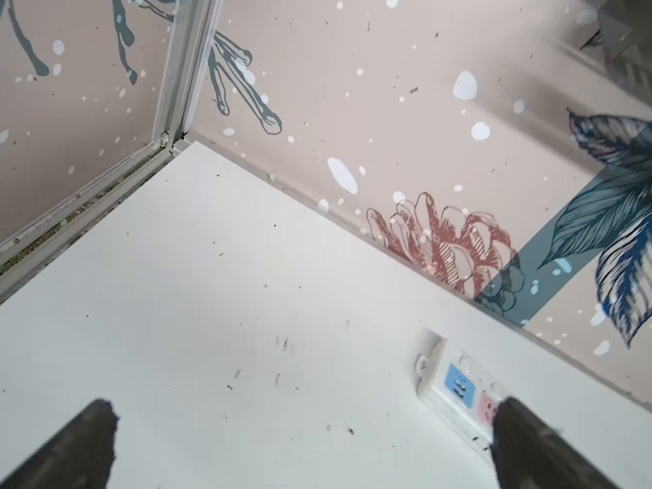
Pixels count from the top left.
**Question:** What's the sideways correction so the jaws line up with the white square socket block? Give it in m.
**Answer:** right by 0.178

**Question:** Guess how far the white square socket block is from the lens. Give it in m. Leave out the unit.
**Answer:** 0.418

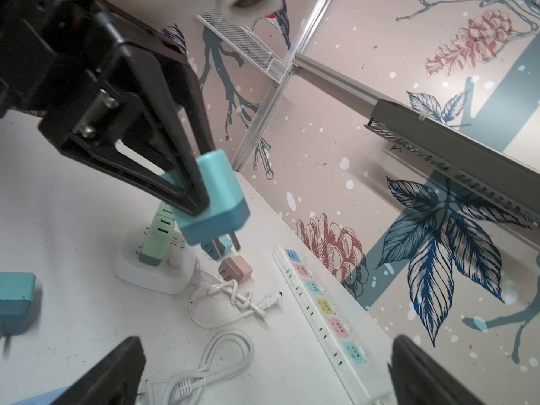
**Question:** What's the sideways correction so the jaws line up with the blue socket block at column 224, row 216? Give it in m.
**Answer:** left by 0.023

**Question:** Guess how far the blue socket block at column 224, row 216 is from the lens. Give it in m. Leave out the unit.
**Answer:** 0.147

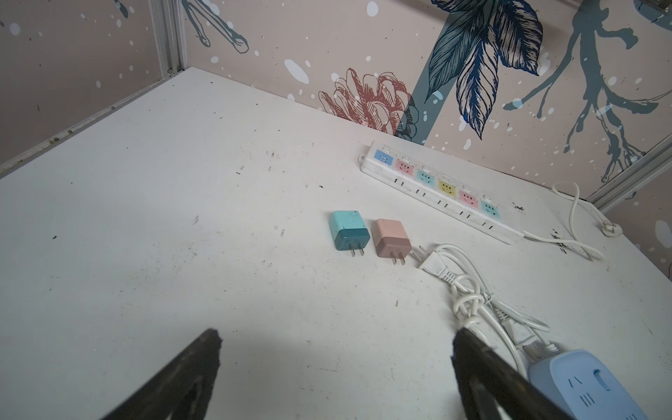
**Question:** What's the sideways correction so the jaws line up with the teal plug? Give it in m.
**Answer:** right by 0.024

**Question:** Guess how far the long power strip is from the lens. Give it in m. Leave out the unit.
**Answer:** 0.416

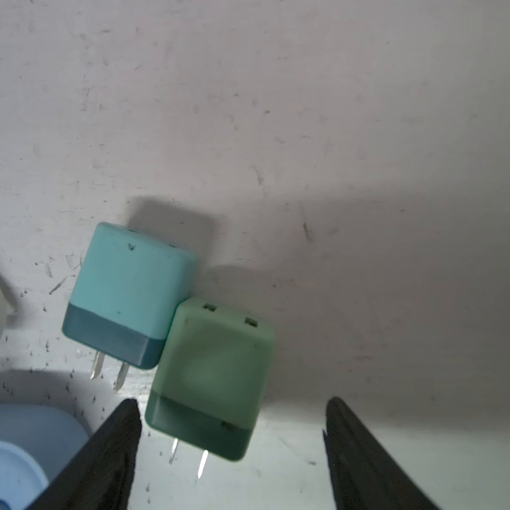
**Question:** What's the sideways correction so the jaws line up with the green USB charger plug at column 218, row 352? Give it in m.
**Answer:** left by 0.004

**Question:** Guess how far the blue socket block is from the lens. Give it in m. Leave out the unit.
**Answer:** 0.108

